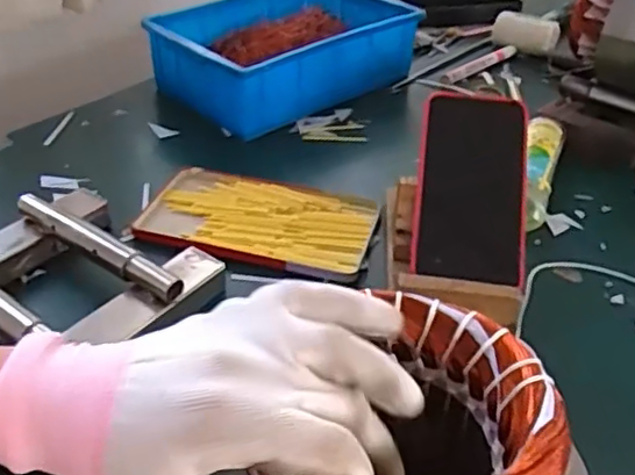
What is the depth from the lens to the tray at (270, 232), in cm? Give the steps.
Edges: (149, 204), (369, 248)
Real size parallel to the image plane: about 19.9 cm
Size in pixels = sqrt((369 - 149)^2 + (248 - 204)^2) = 224 px
Focal length: about 700 px
Distance = focal length * real size / size in pixels = 700 * 19.9 / 224 = 62.2 cm
